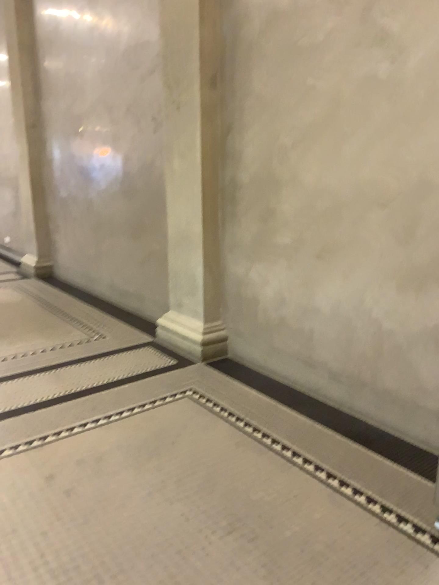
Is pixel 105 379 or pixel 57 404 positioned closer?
pixel 57 404

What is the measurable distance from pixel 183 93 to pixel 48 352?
240 cm

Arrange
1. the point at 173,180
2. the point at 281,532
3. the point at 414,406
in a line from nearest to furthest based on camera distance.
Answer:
the point at 281,532 < the point at 414,406 < the point at 173,180

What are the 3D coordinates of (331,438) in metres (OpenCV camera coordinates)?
(0.64, 0.85, 2.81)

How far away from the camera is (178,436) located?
2834 mm

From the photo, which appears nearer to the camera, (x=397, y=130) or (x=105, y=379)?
(x=397, y=130)

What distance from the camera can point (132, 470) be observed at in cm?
251

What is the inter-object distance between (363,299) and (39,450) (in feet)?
6.68

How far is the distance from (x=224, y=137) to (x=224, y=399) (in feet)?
6.37

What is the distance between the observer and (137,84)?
459 cm

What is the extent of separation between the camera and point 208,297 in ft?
13.2

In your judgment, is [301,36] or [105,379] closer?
[301,36]

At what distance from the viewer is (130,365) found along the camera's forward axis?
3902 mm

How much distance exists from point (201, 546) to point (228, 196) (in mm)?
2489

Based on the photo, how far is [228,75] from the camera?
3527 millimetres

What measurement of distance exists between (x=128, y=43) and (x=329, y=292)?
3237 millimetres

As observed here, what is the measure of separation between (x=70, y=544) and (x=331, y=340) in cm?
188

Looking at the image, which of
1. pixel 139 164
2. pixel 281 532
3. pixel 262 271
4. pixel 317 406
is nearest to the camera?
pixel 281 532

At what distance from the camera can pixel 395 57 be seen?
249 cm

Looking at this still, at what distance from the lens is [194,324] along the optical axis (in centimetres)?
406

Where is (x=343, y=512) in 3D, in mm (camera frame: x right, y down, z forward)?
(554, 1001, 2205)

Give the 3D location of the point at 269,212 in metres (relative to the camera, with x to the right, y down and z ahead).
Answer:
(0.35, -0.55, 3.41)

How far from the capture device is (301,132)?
3.06 m
